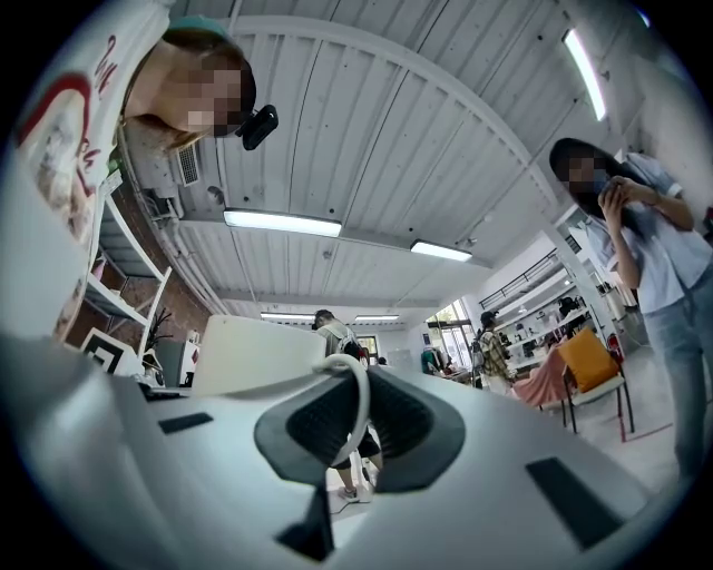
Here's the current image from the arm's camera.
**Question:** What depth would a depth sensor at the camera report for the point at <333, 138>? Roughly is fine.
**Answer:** 127 cm

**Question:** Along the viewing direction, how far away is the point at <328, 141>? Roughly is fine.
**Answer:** 129 cm

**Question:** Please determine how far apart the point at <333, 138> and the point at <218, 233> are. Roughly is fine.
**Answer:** 196 cm

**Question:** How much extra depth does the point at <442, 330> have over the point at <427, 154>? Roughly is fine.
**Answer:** 455 cm

